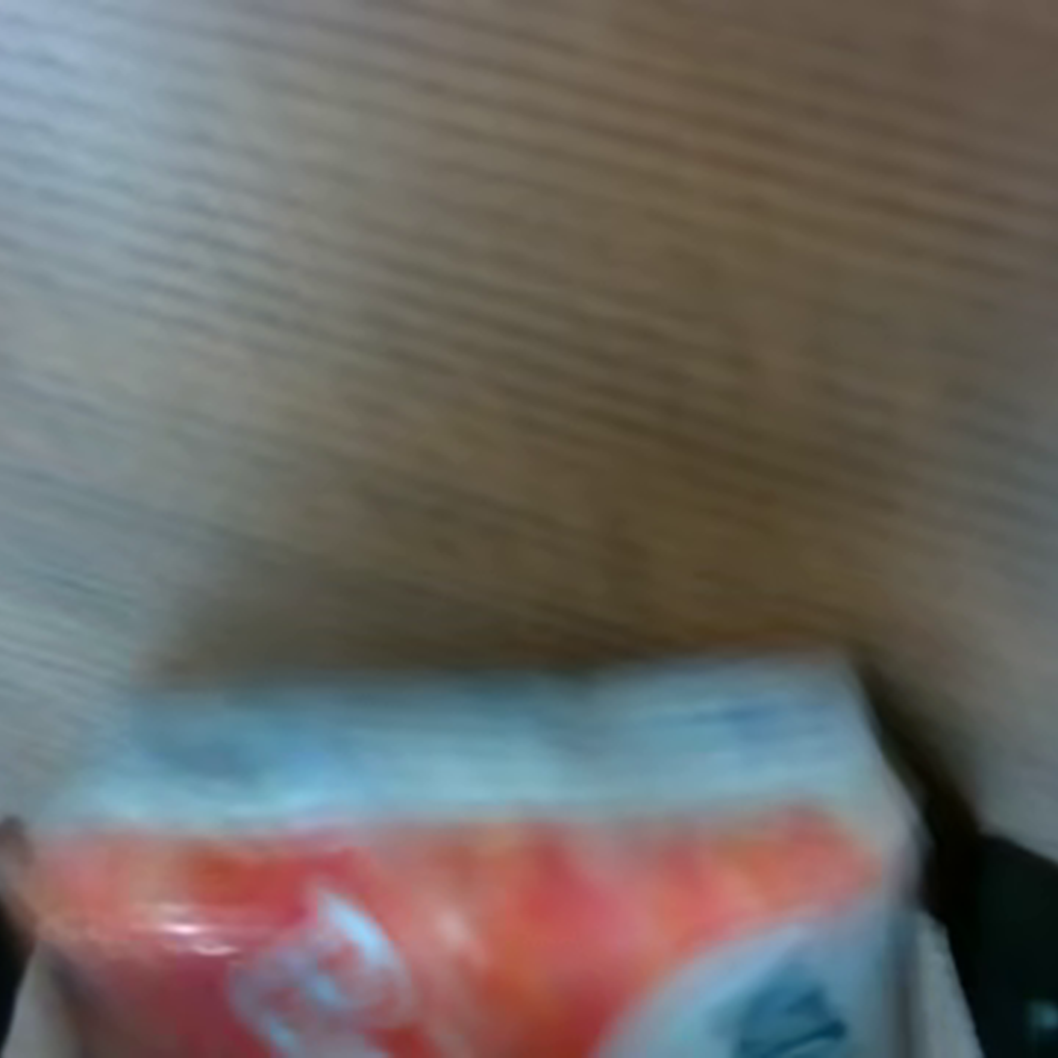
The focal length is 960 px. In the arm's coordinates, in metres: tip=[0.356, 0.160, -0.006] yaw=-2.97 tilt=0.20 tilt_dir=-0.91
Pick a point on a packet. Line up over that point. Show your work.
Packet: pixel (462, 886)
Going straight down, the gripper lands at: (494, 875)
Offset right in the picture ≈ -0.001 m
Offset up in the picture ≈ 0.012 m
Picture right, in the arm's axes = (cos(yaw), sin(yaw)) = (cos(-2.97), sin(-2.97)) = (-0.985, -0.171)
Picture up, in the arm's axes = (-sin(yaw), cos(yaw)) = (0.171, -0.985)
Move = offset right × picture right + offset up × picture up = -0.001 × (-0.985, -0.171) + 0.012 × (0.171, -0.985) = (0.003, -0.012) m
Goal = tip + move = (0.356, 0.160) + (0.003, -0.012) = (0.359, 0.148) m
Length of the move = √(0.003² + (-0.012)²) = 0.012 m
Lined up already (within 0.02 m)? 0.012 < 0.02, so yes
